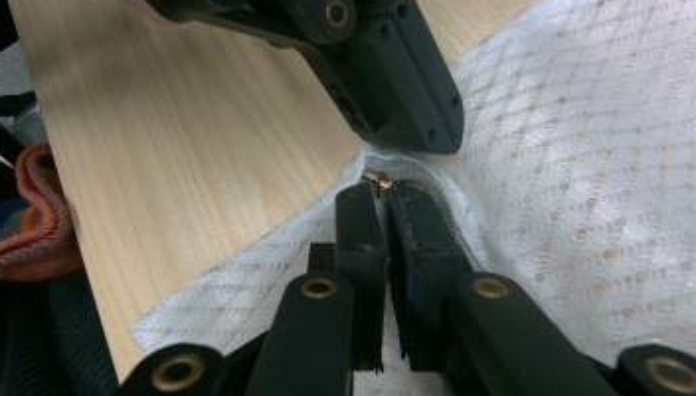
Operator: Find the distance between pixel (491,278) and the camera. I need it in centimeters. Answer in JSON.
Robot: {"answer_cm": 6.9}
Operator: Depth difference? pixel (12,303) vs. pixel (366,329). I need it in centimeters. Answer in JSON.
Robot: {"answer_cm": 9.5}
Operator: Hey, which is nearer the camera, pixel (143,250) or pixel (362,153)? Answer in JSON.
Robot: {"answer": "pixel (362,153)"}
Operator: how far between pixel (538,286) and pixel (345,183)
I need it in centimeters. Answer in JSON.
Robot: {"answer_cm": 5.2}
